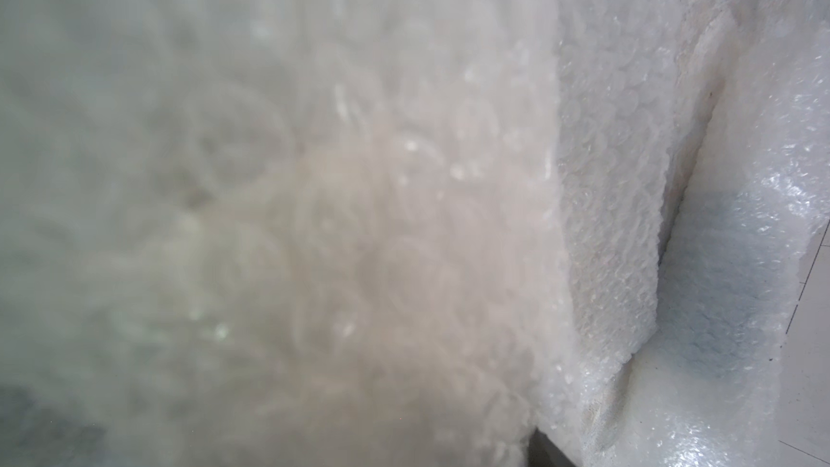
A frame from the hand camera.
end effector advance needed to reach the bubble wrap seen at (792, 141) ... 13 centimeters
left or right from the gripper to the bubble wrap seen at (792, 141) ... right
